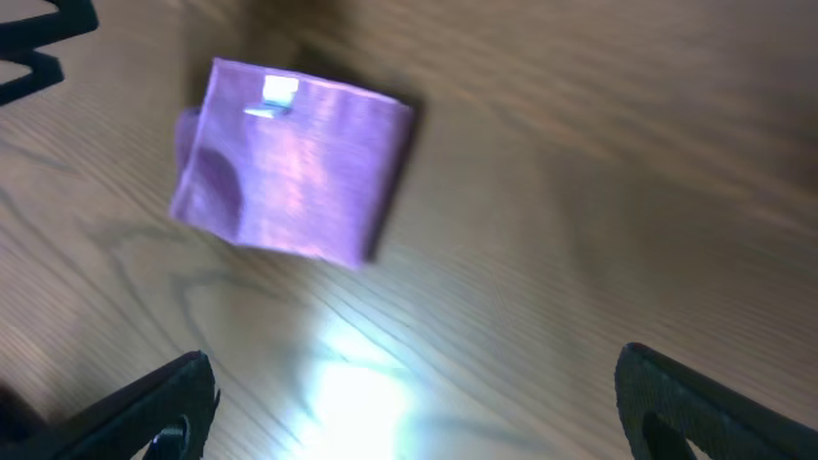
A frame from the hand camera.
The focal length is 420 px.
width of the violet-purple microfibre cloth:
15.4 cm.
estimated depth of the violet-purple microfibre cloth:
27.9 cm.
